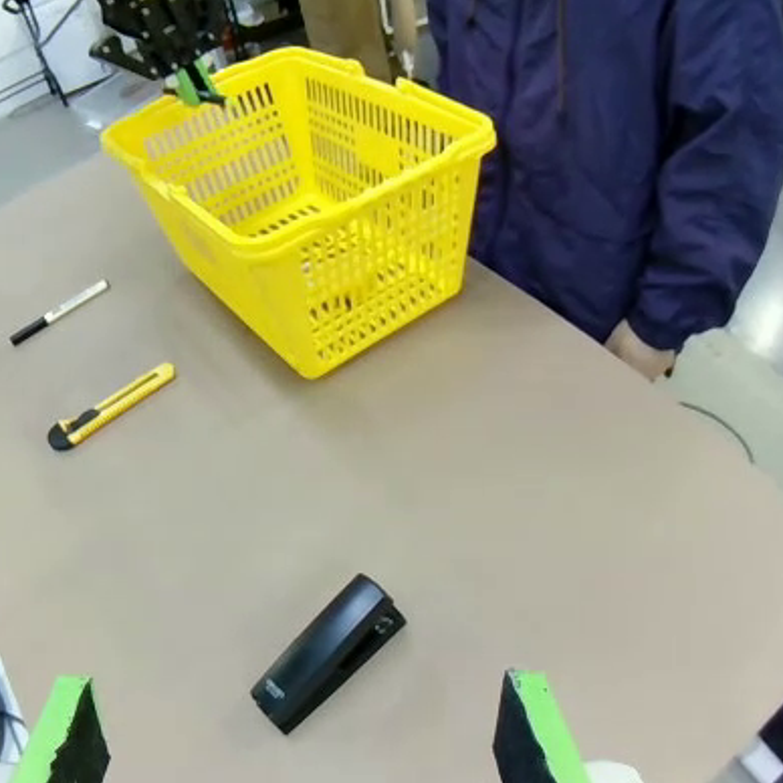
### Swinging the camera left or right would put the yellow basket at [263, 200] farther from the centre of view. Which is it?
right

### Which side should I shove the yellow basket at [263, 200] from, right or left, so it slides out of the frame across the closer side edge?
right

